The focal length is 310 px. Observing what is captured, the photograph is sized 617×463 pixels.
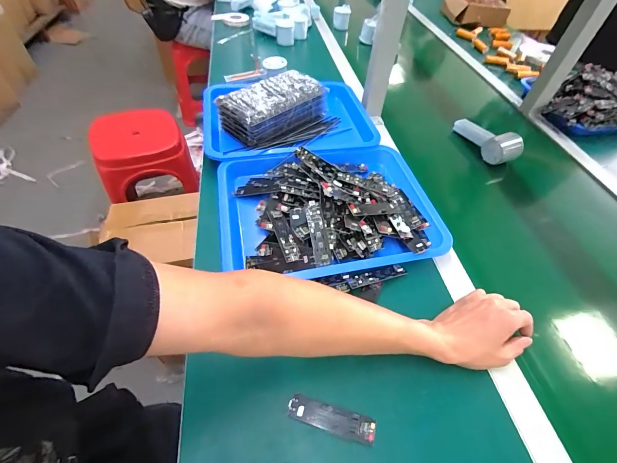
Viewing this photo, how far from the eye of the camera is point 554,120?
725 millimetres

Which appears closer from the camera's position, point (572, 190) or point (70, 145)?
point (572, 190)

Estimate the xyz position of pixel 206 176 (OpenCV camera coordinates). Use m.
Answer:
(-0.176, -0.098, 0.555)

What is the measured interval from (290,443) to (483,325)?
24.5 cm

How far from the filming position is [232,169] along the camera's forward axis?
21.51 inches

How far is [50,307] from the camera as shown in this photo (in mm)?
190

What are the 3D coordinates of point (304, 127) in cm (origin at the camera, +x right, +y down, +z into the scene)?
(-0.6, -21.8, 64.4)

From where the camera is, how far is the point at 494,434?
1.087ft

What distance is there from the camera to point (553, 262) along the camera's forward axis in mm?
885

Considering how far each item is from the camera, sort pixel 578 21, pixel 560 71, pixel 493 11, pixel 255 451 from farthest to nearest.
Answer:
pixel 493 11 > pixel 560 71 > pixel 578 21 > pixel 255 451

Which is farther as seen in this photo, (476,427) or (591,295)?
(591,295)

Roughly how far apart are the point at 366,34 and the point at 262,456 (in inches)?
45.54

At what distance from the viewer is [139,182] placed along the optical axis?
155.8cm

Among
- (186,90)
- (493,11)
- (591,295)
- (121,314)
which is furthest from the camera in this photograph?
(186,90)

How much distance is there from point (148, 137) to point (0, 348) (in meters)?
1.10

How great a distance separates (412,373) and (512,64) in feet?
3.53

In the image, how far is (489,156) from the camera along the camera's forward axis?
2.054 feet

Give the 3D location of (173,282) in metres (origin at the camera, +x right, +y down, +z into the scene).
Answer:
(-0.100, 0.037, 0.243)

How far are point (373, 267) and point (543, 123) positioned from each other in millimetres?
685

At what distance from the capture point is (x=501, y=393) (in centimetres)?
36.1

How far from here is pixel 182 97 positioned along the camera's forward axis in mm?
1843

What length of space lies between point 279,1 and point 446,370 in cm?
122.3
